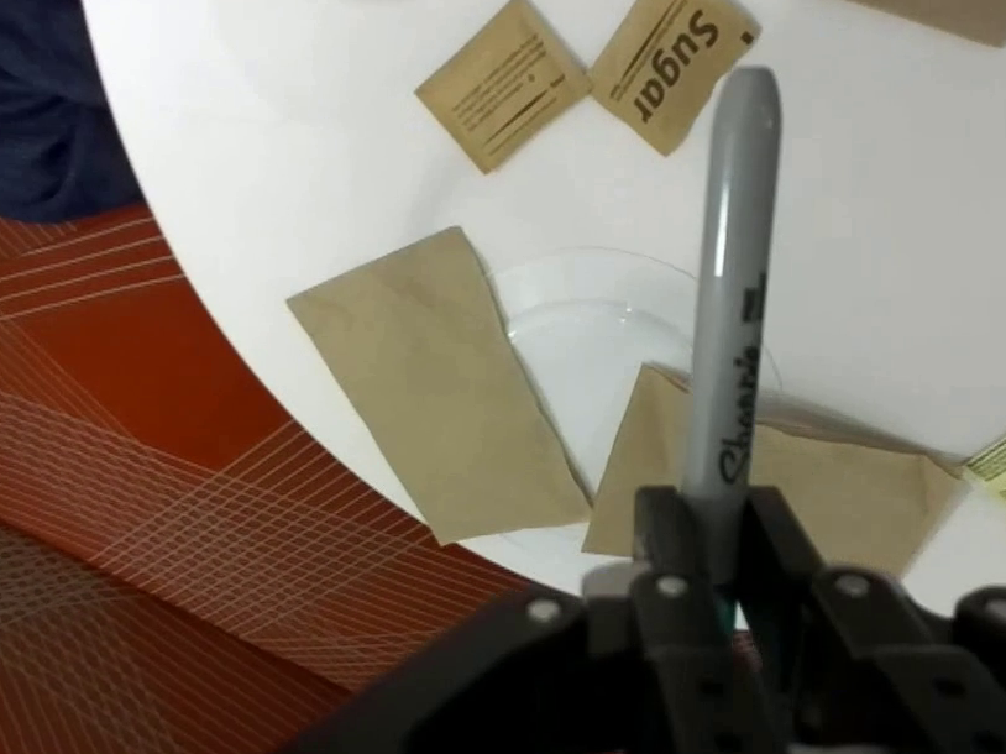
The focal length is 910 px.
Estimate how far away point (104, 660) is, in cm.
94.5
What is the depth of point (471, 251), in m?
0.428
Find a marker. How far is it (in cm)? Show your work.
Position in the image: (747, 127)
Edges: (693, 343), (761, 349)
Size in pixels = √((761 - 693)² + (349 - 343)²) = 68 px
True size ≈ 1.1 cm
Depth = focal length · true size / size in pixels = 910 · 1.1 / 68 = 14.7 cm
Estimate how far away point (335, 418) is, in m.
0.496
